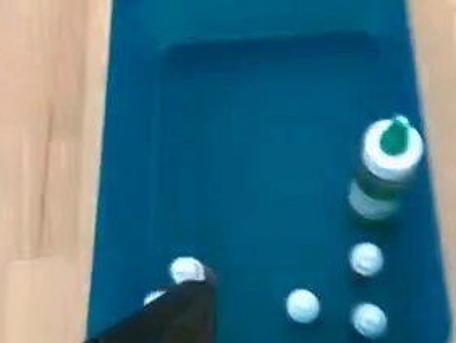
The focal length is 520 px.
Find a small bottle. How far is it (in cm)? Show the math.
Location: (393, 146)
Edge pixels: (363, 158), (410, 179)
Span in pixels = sqrt((410 - 363)^2 + (179 - 158)^2) = 51 px
Real span ≈ 2.6 cm
Depth = focal length * real span / span in pixels = 520 * 2.6 / 51 = 26.5 cm
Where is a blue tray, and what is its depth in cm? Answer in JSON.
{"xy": [261, 57], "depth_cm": 38.6}
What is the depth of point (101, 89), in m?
0.385
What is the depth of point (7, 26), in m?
0.406
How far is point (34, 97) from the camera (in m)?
0.385
